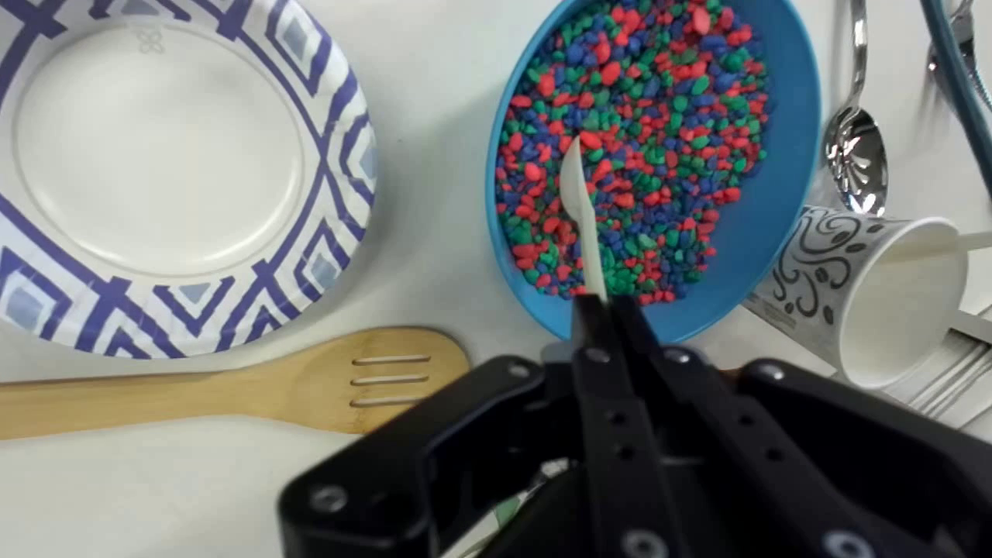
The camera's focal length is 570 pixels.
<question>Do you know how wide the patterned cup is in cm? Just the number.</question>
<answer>9.4</answer>
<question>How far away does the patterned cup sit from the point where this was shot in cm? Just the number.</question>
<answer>30.4</answer>
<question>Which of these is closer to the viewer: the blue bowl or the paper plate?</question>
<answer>paper plate</answer>
